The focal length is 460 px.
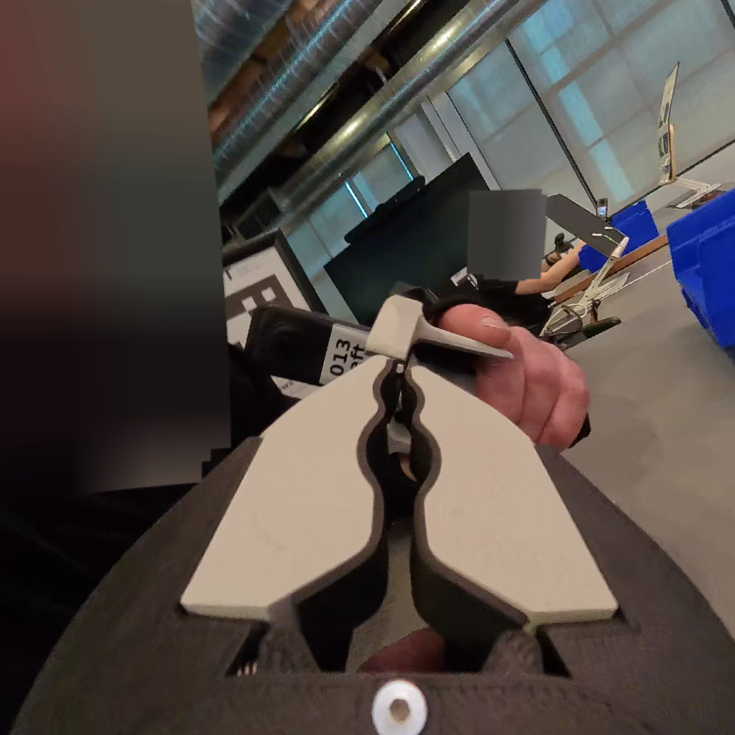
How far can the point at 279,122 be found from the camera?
3689 mm

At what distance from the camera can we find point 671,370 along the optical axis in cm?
38.3

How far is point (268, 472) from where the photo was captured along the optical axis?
0.09 meters

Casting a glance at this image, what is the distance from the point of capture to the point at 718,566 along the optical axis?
17.6cm

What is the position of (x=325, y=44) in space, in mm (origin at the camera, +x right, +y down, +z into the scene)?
(-252, -2119, 3190)

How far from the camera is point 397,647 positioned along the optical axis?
0.23 metres

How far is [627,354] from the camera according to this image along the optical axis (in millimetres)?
490

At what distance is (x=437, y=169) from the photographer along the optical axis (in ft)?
16.01

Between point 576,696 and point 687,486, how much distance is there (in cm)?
24.2

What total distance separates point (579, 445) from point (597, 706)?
0.34m

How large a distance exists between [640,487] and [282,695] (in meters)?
0.27

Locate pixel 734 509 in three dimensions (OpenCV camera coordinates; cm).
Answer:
(17.4, 6.8, 19.9)

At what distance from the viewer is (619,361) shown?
1.599 ft

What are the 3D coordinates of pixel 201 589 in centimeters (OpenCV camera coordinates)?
(-2.4, 3.3, 6.7)

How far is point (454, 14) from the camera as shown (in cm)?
403.8
